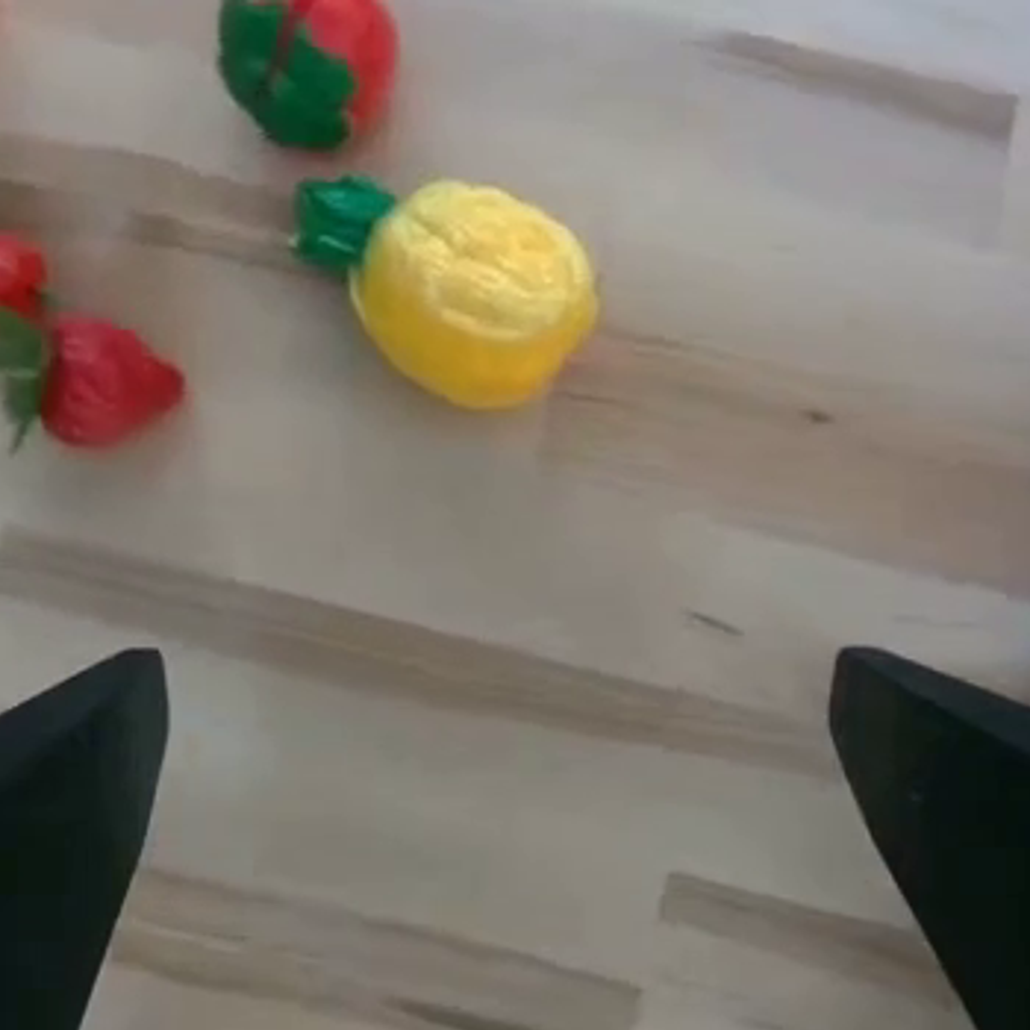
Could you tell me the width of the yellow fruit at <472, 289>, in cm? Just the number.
5.1
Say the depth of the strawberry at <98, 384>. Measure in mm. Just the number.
223
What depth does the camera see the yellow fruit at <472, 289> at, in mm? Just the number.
207
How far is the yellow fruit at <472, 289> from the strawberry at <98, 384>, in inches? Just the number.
3.5
